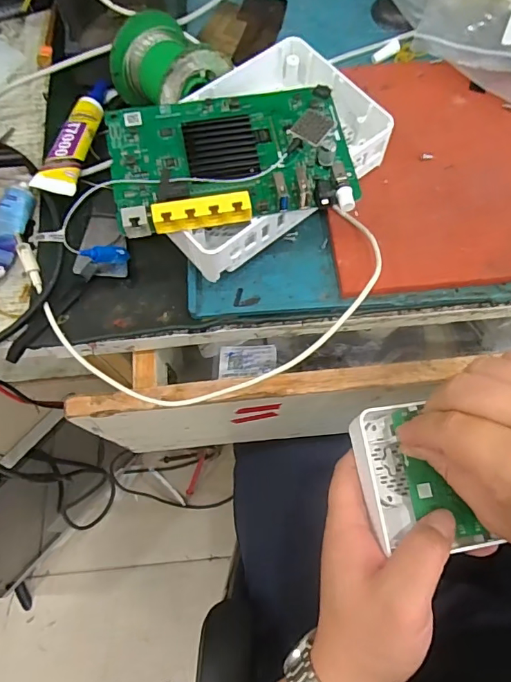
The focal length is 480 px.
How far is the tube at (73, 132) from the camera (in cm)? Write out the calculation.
Edges: (98, 81), (57, 194)
True span ~ 8.7 cm
Apparent span = sqrt((98 - 57)**2 + (194 - 81)**2) = 120 px
Depth = focal length * true span / apparent span = 480 * 8.7 / 120 = 34.8 cm
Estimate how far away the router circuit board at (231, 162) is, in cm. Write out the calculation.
Edges: (110, 175), (346, 144)
True span ~ 14.7 cm
Apparent span = sqrt((346 - 110)**2 + (175 - 144)**2) = 238 px
Depth = focal length * true span / apparent span = 480 * 14.7 / 238 = 29.6 cm
